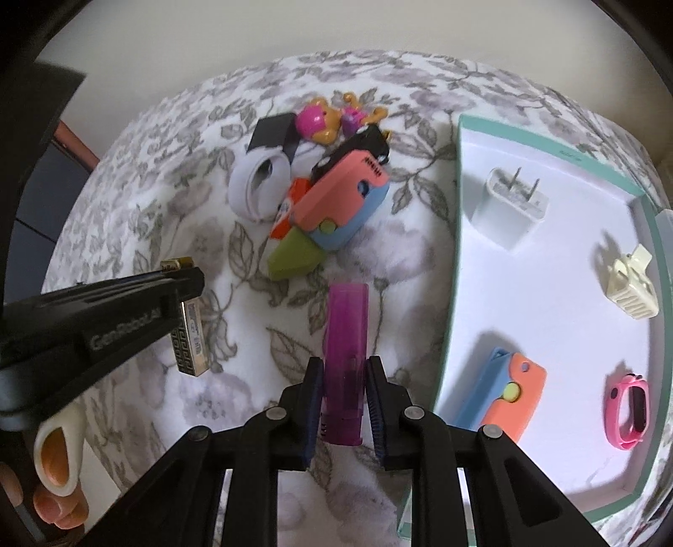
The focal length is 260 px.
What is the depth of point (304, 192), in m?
0.173
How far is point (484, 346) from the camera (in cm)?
13.8
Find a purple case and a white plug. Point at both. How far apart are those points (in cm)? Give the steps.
Purple case: pixel (345, 349), depth ≈ 12.1 cm
White plug: pixel (515, 208), depth ≈ 11.5 cm
Gap across the image ≈ 12.1 cm
Depth gap = 12.1 − 11.5 = 0.6 cm
Total distance = √(gap across the image² + depth gap²) = √(12.1² + 0.6²) = 12.1 cm
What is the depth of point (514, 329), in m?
0.136
